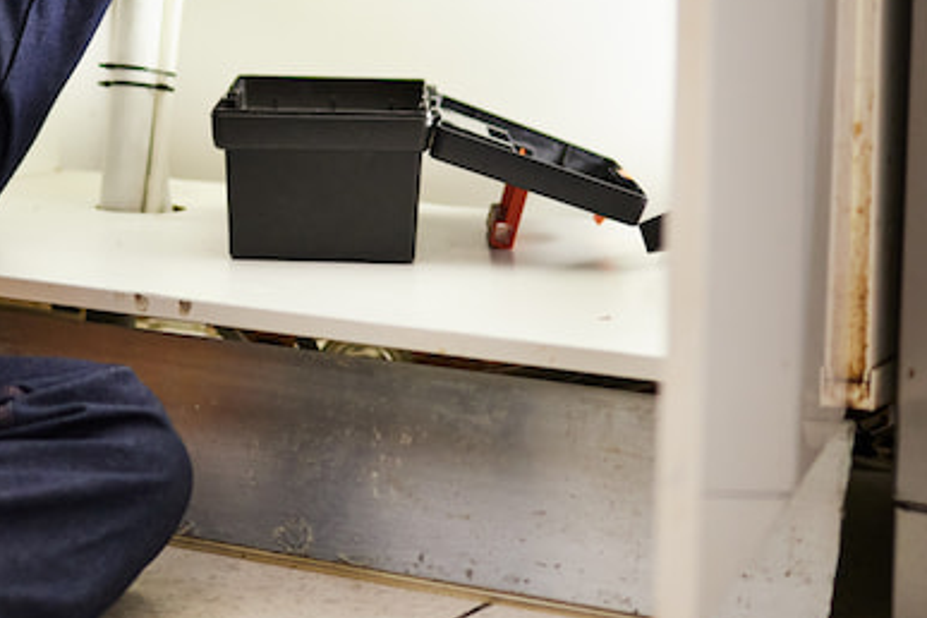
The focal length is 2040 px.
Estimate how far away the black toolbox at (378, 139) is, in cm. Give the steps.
Edge pixels: (227, 215), (663, 215)
Physical size ≈ 32.8 cm
Size in pixels = 663 - 227 = 436 px
Depth = focal length * physical size / size in pixels = 2040 * 32.8 / 436 = 153.5 cm
